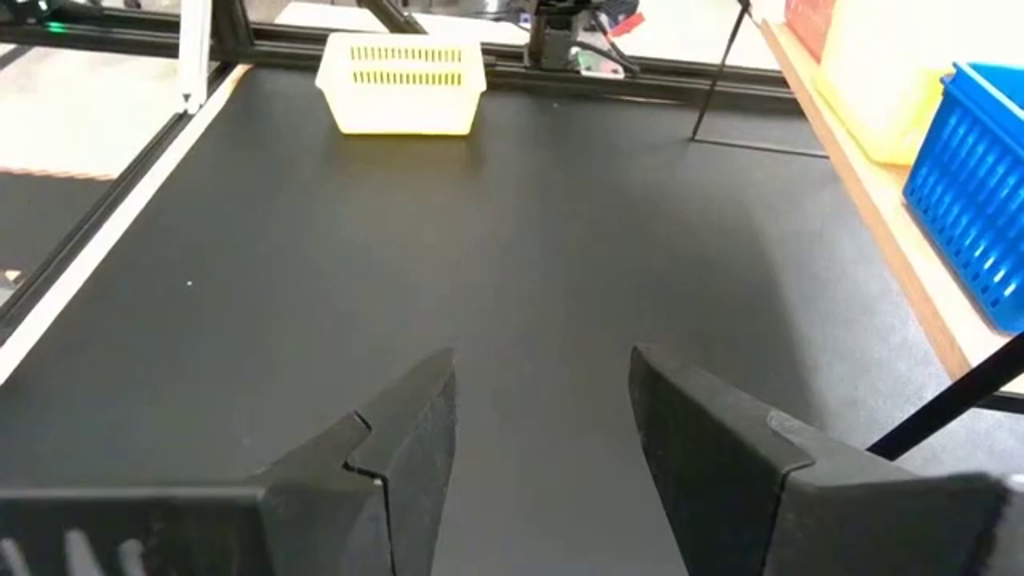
Would a 12 centimeters slot accommodate the yellow basket at (x=407, y=69) widthwise? Write 1 for yes and 0 for no. 0
Tell me the distance between the yellow basket at (x=407, y=69) and the red perforated plastic basket at (x=805, y=24). In cm, please. Use a full sentence. Measured point to point, the yellow basket at (x=407, y=69) and the red perforated plastic basket at (x=805, y=24) are 38.1 centimeters apart.
